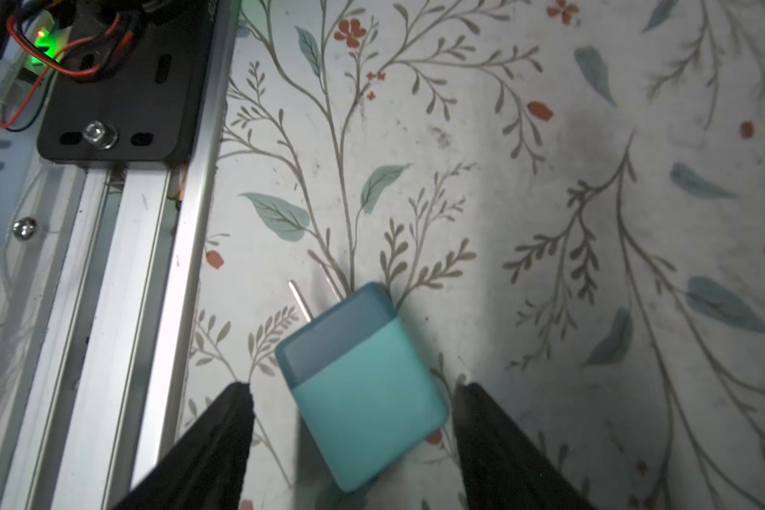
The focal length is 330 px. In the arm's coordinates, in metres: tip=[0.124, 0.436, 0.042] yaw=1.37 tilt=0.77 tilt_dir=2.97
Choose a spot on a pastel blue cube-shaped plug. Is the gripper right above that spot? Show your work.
Pastel blue cube-shaped plug: at (372, 406)
Going straight down, the gripper lands at: (361, 398)
Offset right in the picture: about 0.003 m
Offset up in the picture: about -0.001 m
Picture right, in the arm's axes = (cos(yaw), sin(yaw)) = (cos(1.37), sin(1.37)) = (0.199, 0.980)
Picture up, in the arm's axes = (-sin(yaw), cos(yaw)) = (-0.980, 0.199)
Move = offset right * picture right + offset up * picture up = 0.003 * (0.199, 0.980) + (-0.001) * (-0.980, 0.199) = (0.002, 0.003) m
Target = tip + move = (0.124, 0.436) + (0.002, 0.003) = (0.126, 0.439) m
Length of the move = sqrt(0.002^2 + 0.003^2) = 0.004 m
Lined up (within 0.02 m)? 0.004 < 0.02, so yes
